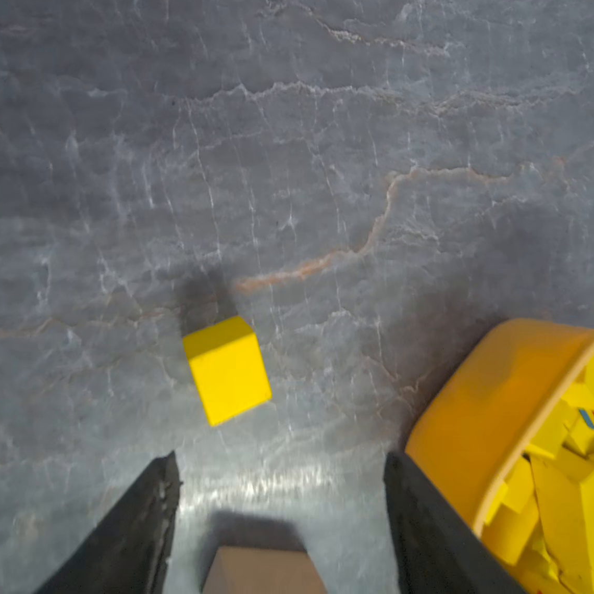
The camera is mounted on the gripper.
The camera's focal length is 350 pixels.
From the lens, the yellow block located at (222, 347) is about 14.4 centimeters away.
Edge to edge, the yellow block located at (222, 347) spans 2.9 centimeters.
